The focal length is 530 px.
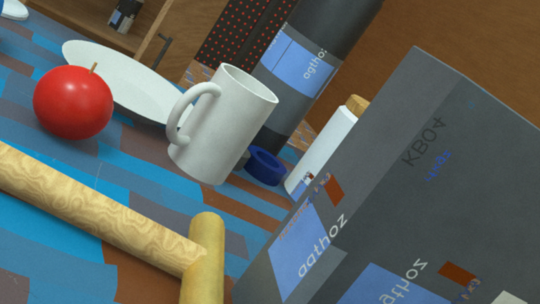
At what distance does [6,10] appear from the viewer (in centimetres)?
55.1

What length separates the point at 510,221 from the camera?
311 mm

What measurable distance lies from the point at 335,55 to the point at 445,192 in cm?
35.8

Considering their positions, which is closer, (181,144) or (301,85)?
(181,144)

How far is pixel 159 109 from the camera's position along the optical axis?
585 mm

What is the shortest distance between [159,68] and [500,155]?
3.904ft

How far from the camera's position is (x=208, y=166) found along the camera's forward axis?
494 mm

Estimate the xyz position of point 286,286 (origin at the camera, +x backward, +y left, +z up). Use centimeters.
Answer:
(-31.3, -1.0, -7.9)

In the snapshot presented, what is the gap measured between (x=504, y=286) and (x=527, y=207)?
5.7 centimetres

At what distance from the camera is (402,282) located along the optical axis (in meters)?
0.317

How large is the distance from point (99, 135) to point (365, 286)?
0.266m

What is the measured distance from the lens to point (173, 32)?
1301 mm

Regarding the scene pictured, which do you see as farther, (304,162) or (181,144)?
(304,162)

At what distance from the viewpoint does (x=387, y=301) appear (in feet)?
1.056

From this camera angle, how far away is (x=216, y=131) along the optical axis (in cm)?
48.2

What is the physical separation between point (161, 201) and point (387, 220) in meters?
0.198

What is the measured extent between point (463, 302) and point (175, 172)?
26.6 cm

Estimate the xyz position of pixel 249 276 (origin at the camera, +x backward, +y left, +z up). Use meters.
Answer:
(-0.358, 0.014, -0.084)

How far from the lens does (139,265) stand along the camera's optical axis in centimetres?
33.6

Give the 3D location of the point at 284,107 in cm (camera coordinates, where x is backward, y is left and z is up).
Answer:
(-63.8, -1.7, 5.4)
